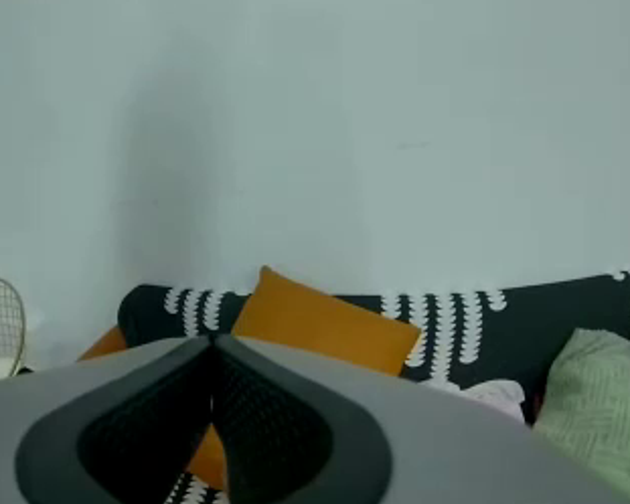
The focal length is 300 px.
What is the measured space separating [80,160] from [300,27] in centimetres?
74.2

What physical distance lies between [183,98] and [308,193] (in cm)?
38.6

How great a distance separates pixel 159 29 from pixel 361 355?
35.06 inches

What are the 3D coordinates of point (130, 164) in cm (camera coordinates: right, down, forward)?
(-49.8, -23.1, 70.5)

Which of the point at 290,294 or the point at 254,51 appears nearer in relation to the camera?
the point at 254,51

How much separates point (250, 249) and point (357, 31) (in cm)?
57.5

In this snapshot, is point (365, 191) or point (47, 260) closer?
point (365, 191)

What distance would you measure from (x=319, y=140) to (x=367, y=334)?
1.432 ft

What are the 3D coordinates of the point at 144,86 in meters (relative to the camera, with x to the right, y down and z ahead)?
(-0.413, -0.416, 0.608)

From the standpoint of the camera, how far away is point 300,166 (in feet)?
2.244

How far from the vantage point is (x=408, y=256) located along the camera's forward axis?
760 millimetres

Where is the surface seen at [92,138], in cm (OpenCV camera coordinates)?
(-62.8, -31.4, 67.4)

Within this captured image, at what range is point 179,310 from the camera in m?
0.832

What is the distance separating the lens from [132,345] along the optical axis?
82.7cm

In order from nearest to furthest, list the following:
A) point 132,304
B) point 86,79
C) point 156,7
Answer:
1. point 156,7
2. point 86,79
3. point 132,304

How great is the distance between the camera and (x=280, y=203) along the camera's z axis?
2.388ft

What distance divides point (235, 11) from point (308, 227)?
53.7 cm

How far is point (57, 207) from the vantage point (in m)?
0.783

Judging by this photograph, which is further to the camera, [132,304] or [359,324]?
[132,304]

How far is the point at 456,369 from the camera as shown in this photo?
764 mm

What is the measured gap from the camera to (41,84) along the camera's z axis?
1.947 ft

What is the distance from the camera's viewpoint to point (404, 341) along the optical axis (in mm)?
699

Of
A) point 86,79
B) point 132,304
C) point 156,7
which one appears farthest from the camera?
point 132,304
